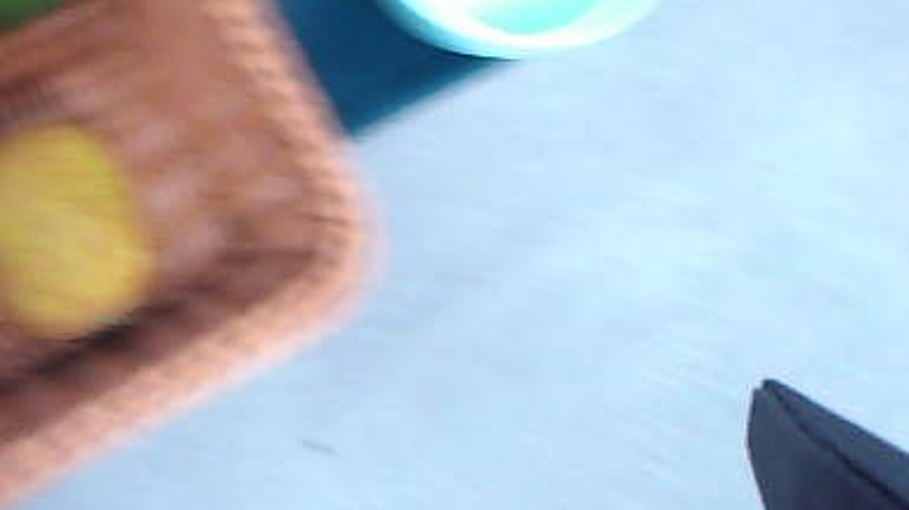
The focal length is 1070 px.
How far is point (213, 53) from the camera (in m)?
0.37
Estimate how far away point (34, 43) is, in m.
0.40
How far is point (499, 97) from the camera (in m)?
0.45
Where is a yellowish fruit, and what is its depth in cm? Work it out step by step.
Position in the image: (60, 225)
Edges: (18, 133), (96, 331)
Size in the image = sqrt((96 - 18)^2 + (331 - 133)^2) = 213 px
True size ≈ 6.9 cm
Distance from the camera = focal length * true size / size in the image = 1070 * 6.9 / 213 = 34.7 cm
